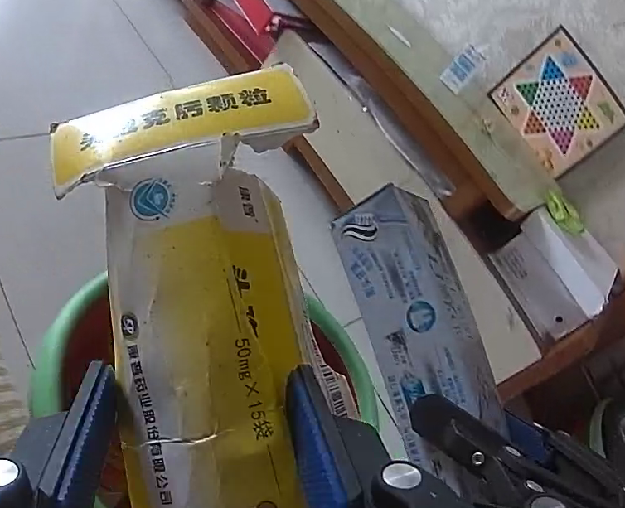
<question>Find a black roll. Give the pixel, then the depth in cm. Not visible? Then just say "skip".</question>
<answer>skip</answer>
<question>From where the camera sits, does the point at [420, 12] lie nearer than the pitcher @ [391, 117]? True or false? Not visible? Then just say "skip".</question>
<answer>skip</answer>
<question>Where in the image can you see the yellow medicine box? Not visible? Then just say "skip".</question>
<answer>[210, 359]</answer>
